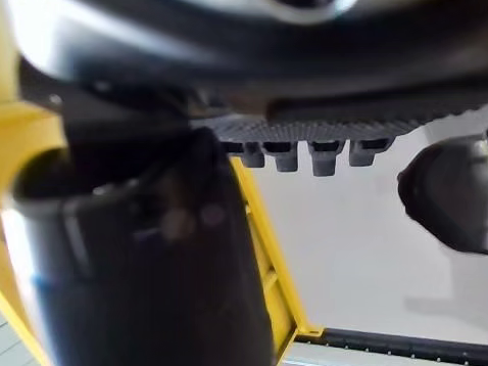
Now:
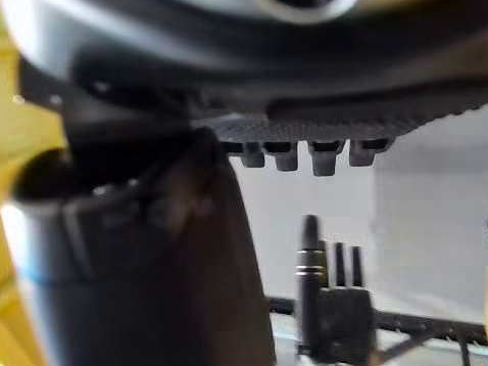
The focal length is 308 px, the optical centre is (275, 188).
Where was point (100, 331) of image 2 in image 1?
on the gripper
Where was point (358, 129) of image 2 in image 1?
on the gripper
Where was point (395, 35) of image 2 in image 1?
on the gripper
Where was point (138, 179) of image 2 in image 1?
on the gripper
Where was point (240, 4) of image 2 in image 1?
moved
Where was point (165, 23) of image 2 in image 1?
on the gripper
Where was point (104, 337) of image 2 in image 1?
on the gripper
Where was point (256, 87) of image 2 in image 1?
on the gripper
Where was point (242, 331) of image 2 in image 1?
on the gripper
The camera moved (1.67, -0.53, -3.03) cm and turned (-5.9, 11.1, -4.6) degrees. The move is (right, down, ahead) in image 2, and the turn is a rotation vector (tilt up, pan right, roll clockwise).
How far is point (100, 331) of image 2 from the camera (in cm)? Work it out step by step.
Match in image 1: it moves with the camera, so can't triangulate
Depth ≈ 5.1 cm
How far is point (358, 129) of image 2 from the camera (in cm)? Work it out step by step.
Match in image 1: it moves with the camera, so can't triangulate
Depth ≈ 7.2 cm
